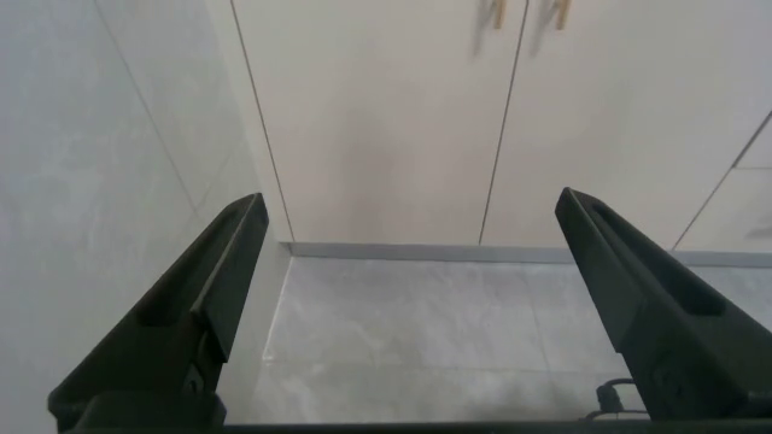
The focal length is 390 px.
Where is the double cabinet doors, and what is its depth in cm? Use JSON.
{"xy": [399, 109], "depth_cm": 59.5}
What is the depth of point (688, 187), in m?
0.693
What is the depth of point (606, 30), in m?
0.513
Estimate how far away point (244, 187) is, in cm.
64.1
